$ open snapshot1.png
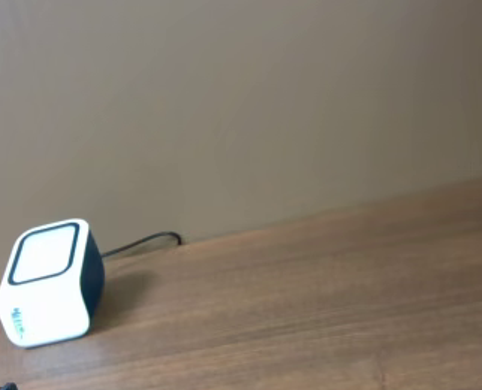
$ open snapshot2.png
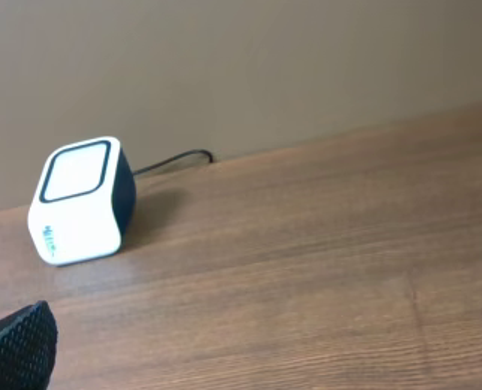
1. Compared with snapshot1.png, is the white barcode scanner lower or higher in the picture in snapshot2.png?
higher
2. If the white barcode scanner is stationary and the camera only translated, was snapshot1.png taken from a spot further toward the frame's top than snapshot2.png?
yes
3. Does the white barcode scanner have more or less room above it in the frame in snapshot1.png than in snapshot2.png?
more
